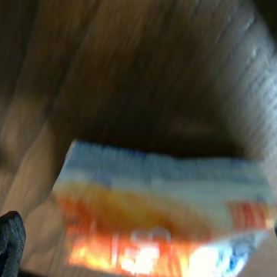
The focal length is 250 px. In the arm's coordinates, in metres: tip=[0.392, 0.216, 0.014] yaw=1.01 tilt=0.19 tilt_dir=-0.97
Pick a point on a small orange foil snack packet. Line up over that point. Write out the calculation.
Small orange foil snack packet: pixel (154, 201)
Going straight down, the gripper lands at: (143, 229)
Error right in the picture ~ 0.004 m
Error up in the picture ~ 0.018 m
Picture right, in the arm's axes = (cos(yaw), sin(yaw)) = (cos(1.01), sin(1.01)) = (0.532, 0.847)
Picture up, in the arm's axes = (-sin(yaw), cos(yaw)) = (-0.847, 0.532)
Move = error right * picture right + error up * picture up = 0.004 * (0.532, 0.847) + 0.018 * (-0.847, 0.532) = (-0.013, 0.013) m
New position = tip + move = (0.392, 0.216) + (-0.013, 0.013) = (0.379, 0.229) m
Length of the move = sqrt((-0.013)**2 + 0.013**2) = 0.018 m
Lined up to begin with (within 0.02 m)? 0.018 < 0.02, so yes
